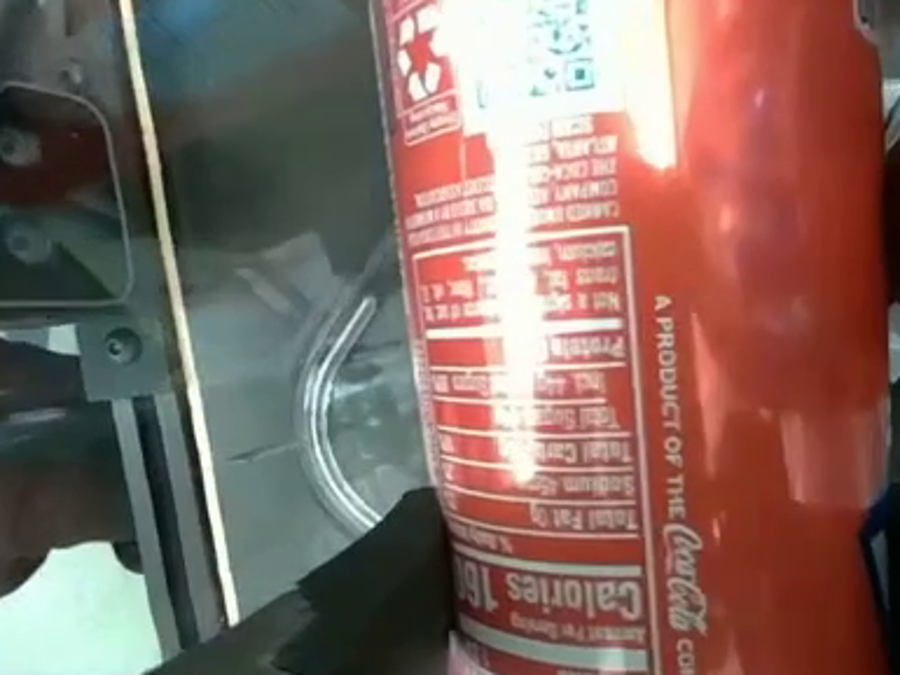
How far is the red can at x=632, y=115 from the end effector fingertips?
6.0 cm
